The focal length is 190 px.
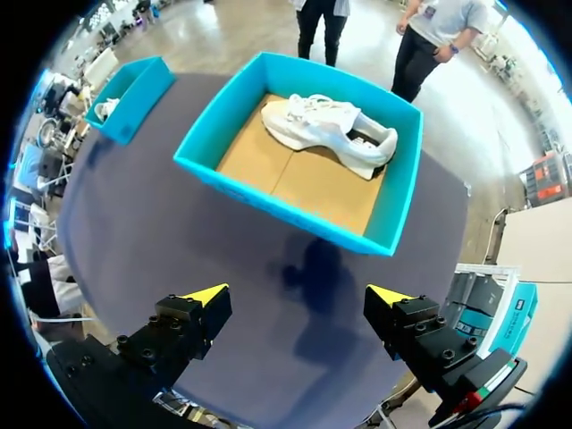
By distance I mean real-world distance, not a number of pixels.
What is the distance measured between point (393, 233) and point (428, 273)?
247 mm

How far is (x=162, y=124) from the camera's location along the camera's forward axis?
40.7 centimetres

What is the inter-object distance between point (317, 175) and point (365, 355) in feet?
1.43

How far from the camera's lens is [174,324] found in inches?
2.36

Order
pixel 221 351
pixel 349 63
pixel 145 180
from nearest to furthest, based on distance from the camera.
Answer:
1. pixel 221 351
2. pixel 145 180
3. pixel 349 63

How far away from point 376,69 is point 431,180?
6.230ft

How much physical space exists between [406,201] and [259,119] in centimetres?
36.8

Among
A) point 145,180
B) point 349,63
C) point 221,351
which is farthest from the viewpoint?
point 349,63

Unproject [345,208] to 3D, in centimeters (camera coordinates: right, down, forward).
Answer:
(9.7, -2.3, 38.1)

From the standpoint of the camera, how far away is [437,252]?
383mm

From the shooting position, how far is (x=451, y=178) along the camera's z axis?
0.41 metres

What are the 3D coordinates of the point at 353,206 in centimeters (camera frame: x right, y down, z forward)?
(11.5, -2.9, 38.3)

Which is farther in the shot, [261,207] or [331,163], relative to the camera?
[331,163]

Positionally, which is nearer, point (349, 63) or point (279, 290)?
point (279, 290)

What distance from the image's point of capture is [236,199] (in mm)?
383

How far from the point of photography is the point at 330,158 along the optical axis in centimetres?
39.6

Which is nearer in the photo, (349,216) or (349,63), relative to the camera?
(349,216)

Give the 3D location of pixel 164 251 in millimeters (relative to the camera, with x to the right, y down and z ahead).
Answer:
(-318, 76, 361)

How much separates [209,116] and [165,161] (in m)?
0.23

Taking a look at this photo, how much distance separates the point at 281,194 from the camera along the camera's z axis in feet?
1.25

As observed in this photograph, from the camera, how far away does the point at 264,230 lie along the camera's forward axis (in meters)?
0.38

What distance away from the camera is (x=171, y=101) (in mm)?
420

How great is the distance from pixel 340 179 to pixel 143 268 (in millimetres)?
538
